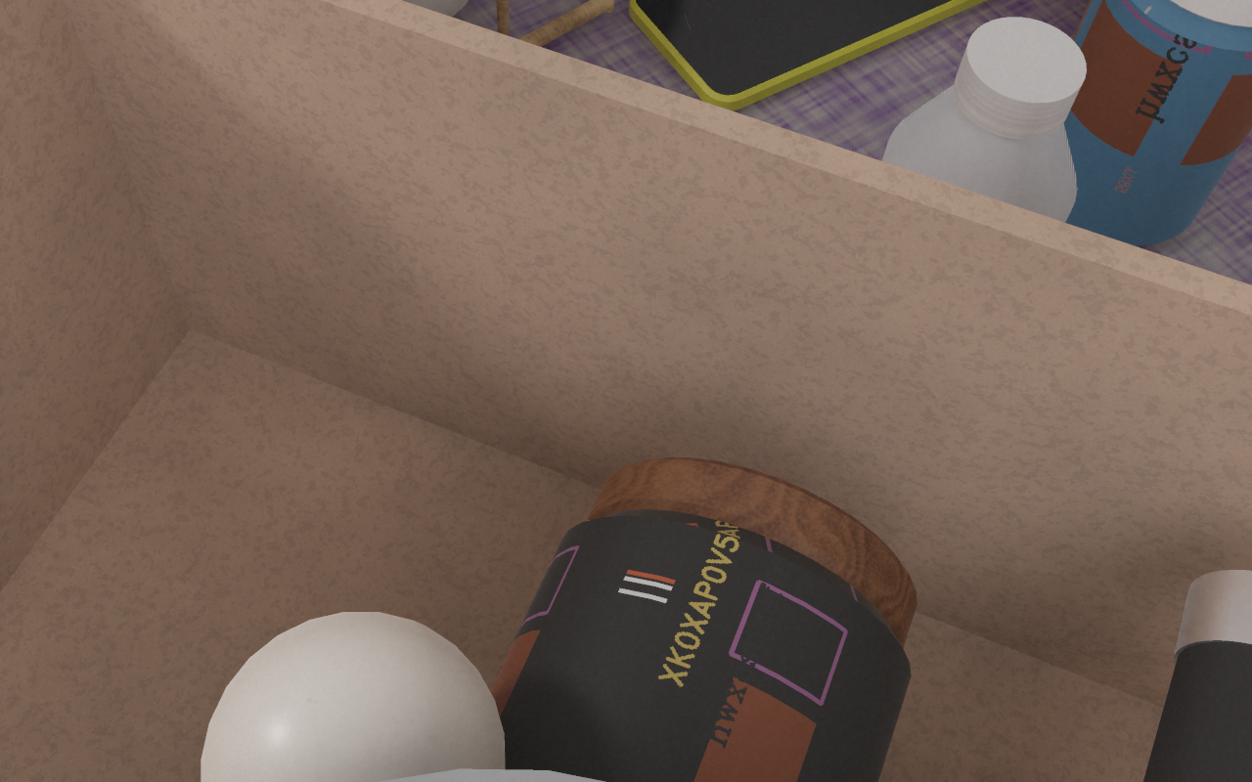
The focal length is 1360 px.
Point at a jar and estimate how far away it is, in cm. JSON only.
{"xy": [710, 636], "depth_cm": 27.9}
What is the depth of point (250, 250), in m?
0.39
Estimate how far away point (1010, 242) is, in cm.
26.8
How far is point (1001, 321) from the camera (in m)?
0.29
